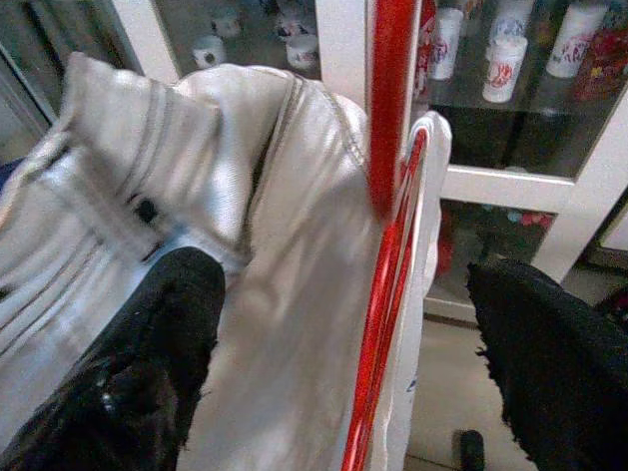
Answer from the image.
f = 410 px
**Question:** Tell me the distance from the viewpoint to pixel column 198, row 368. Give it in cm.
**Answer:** 7.9 centimeters

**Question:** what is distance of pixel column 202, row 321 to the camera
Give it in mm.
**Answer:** 85 millimeters

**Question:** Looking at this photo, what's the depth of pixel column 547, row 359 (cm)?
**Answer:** 7.3 centimeters

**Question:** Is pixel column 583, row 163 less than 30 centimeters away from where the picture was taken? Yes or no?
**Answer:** no

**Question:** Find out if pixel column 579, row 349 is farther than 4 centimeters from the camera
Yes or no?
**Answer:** yes

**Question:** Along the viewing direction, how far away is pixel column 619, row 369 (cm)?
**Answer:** 6.1 centimeters

